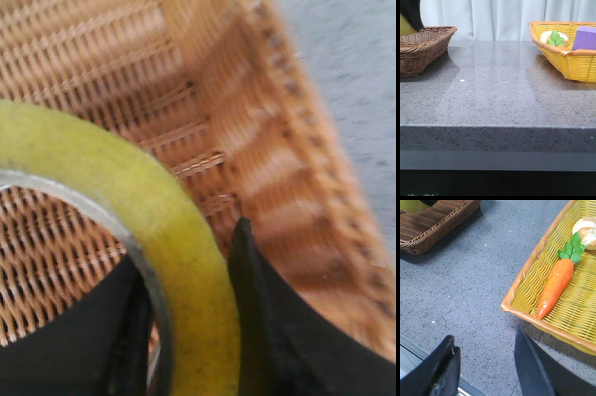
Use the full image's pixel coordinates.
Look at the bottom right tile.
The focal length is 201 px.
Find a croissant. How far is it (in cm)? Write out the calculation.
Position in the image: (591, 230)
Edges: (592, 216), (592, 250)
Size in the image = 250 - 216 = 34 px
True size ≈ 7.4 cm
Depth = focal length · true size / size in the image = 201 · 7.4 / 34 = 43.7 cm
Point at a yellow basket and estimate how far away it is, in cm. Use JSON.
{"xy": [528, 261], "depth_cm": 36.3}
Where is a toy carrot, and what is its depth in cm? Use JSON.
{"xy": [555, 283], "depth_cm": 35.9}
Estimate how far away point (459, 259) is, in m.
0.48
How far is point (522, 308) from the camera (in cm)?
33.1
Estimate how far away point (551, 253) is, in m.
0.42
